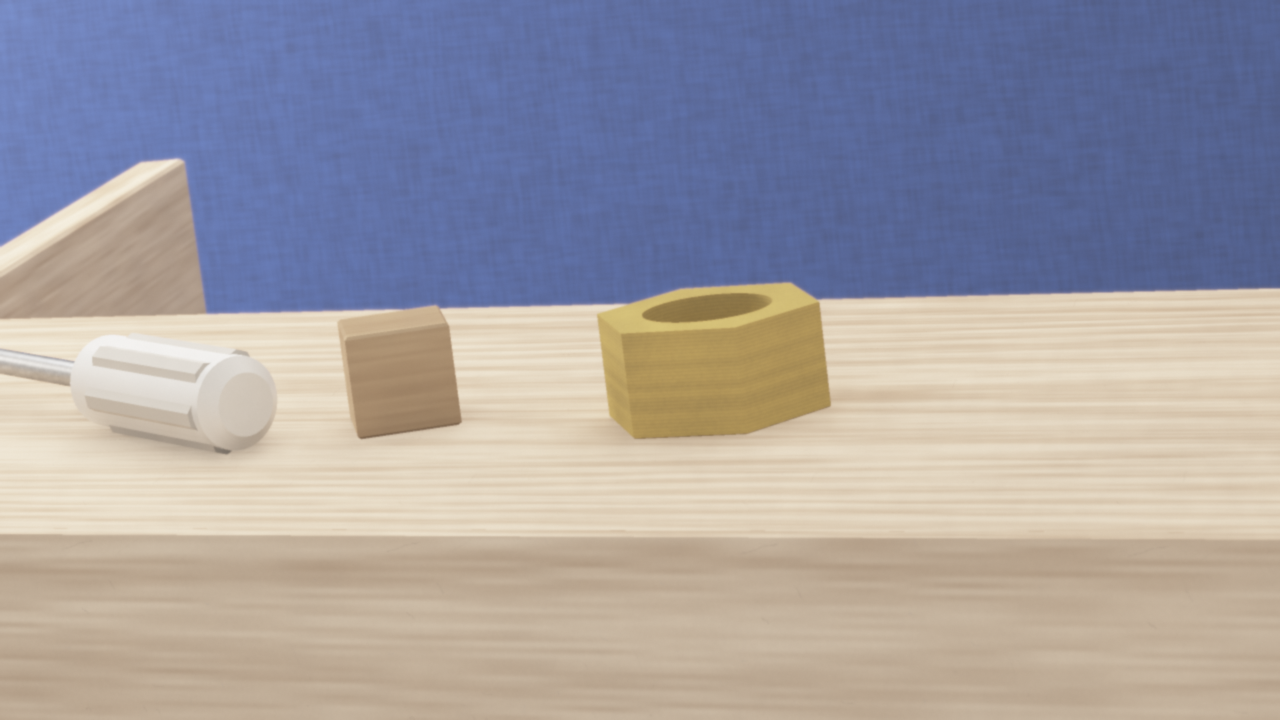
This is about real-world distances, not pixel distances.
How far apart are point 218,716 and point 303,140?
2.684ft

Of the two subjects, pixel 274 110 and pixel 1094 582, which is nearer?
pixel 1094 582

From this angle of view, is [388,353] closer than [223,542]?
No

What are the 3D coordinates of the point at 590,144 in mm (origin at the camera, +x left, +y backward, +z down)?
(18, -1508, -80)

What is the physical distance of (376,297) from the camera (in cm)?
154.7

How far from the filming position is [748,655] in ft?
2.254

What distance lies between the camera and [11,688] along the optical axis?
0.756 m

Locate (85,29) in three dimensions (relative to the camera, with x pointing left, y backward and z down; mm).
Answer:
(212, -1556, -126)

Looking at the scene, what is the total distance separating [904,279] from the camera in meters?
1.485

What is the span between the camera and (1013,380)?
773 mm

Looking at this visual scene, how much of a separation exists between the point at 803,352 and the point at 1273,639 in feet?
0.475

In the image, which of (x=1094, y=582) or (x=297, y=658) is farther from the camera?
(x=297, y=658)

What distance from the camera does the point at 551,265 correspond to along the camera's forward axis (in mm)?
1523

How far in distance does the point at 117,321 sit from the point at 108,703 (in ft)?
0.694

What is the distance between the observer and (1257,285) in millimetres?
1447

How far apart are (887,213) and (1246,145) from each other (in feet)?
0.438

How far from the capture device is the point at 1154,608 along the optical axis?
0.653 metres
